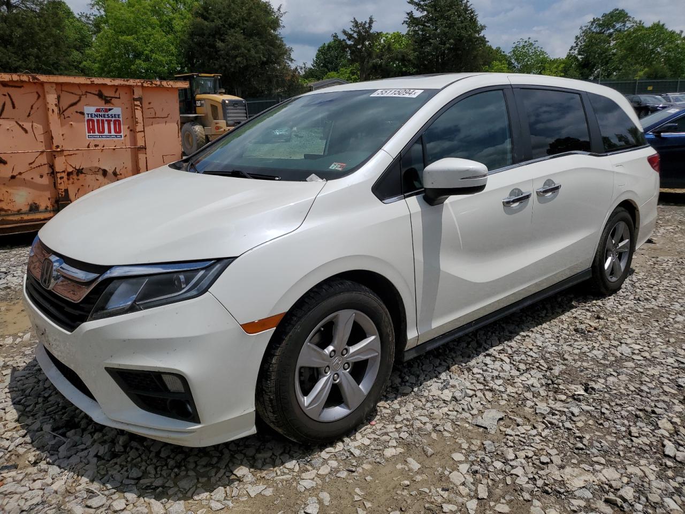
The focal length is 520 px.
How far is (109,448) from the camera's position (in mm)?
2539

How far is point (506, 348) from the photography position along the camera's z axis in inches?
142

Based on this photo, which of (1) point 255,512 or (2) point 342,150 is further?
(2) point 342,150

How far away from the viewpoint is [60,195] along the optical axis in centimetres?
658

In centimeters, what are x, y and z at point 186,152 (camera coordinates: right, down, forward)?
(-466, -311, 1558)

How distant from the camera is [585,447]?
100 inches

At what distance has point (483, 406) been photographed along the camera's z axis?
115 inches

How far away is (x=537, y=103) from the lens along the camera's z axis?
11.6 feet

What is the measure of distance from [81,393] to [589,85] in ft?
13.6

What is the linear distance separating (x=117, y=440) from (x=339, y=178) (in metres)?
1.70

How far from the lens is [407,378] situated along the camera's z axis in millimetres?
3211

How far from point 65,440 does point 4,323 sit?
1.93 meters

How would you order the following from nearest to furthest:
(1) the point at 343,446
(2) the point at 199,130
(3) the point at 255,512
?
(3) the point at 255,512 < (1) the point at 343,446 < (2) the point at 199,130

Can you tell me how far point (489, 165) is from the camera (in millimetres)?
3143

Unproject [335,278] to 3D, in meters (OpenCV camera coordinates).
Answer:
(-0.03, 0.10, 2.40)

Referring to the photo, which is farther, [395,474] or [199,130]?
[199,130]

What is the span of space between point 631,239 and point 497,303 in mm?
2027

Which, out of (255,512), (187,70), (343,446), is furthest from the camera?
(187,70)

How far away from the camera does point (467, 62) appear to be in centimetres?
4866

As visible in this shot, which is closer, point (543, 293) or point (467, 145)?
point (467, 145)

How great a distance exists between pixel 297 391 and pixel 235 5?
44.4m

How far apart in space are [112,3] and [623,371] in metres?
54.3

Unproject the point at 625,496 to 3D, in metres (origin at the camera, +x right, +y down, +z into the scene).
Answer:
(1.21, 1.02, 2.23)
